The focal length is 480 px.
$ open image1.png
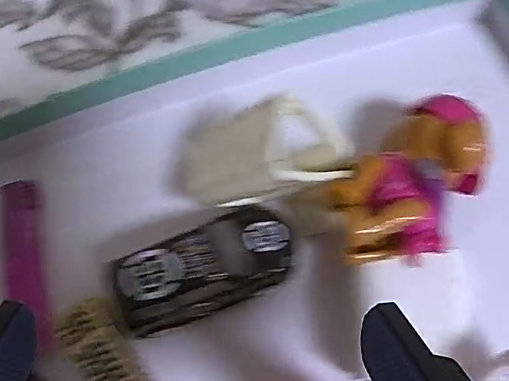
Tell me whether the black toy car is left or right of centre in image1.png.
Left.
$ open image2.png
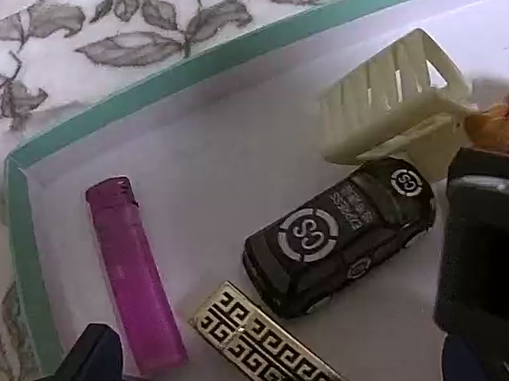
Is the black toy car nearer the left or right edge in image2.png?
Right.
